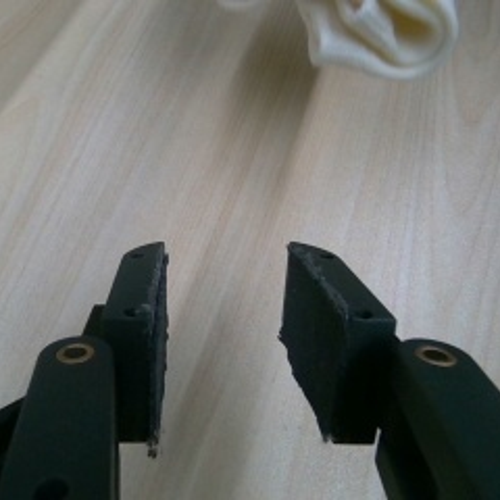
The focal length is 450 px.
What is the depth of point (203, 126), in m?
0.18
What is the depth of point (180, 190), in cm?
16.6
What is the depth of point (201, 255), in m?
0.16
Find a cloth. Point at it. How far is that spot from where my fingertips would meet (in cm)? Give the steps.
Where the fingertips would meet: pixel (226, 280), depth ≈ 11.4 cm
Cloth: pixel (382, 32), depth ≈ 11.3 cm
Ahead = object depth - fingertip depth = 11.3 - 11.4 = -0.1 cm
Right of the fingertips ≈ 3.9 cm
Down from the fingertips ≈ -6.2 cm
Straight-line distance = √(ahead² + right² + down²) = √((-0.1)² + 3.9² + (-6.2)²) = 7.3 cm
